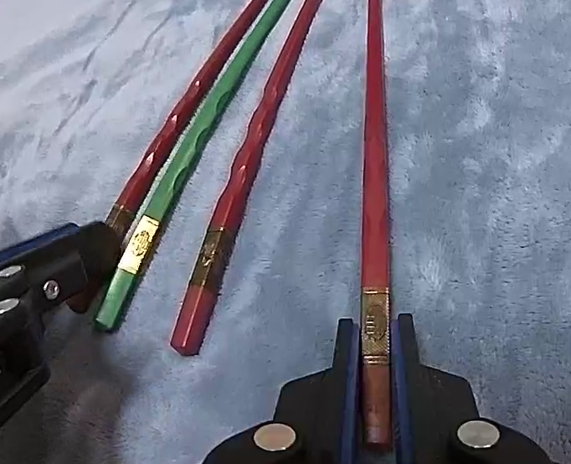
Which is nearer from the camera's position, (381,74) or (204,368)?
(204,368)

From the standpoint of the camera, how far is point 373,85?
17.8 centimetres

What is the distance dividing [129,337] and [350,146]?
0.096 m

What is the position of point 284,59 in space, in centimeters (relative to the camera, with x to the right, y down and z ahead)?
(-0.2, -6.8, 19.9)

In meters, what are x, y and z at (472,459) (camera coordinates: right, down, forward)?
(0.028, 0.036, 0.071)

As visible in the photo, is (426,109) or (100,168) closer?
(426,109)

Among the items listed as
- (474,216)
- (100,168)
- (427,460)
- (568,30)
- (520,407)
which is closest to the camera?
(427,460)

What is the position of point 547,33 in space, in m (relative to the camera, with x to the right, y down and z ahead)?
(0.098, -0.076, 0.169)

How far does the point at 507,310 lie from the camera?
126 millimetres

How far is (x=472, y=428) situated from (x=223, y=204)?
0.112 meters

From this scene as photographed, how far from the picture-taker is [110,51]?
25.3cm

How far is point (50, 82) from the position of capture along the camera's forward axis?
256 millimetres

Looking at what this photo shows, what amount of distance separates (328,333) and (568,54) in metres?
0.132

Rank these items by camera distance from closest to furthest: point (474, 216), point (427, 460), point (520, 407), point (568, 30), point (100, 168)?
point (427, 460)
point (520, 407)
point (474, 216)
point (568, 30)
point (100, 168)

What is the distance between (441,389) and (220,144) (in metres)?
0.127

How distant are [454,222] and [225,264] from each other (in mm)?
71

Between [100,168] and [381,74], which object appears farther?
[100,168]

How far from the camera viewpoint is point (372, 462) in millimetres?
117

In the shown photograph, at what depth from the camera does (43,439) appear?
0.488 ft

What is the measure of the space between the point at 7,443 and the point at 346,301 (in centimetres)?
12.8

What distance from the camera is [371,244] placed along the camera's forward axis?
0.144 m

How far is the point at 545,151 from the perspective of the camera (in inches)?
5.74

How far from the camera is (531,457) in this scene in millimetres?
68
